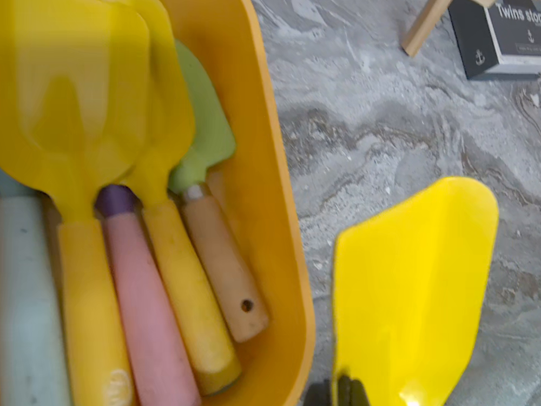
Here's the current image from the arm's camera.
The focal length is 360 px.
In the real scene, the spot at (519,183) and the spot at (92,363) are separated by 43.3 cm, point to point.
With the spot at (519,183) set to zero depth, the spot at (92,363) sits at -20.2 cm.
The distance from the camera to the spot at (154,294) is 20.0 cm.
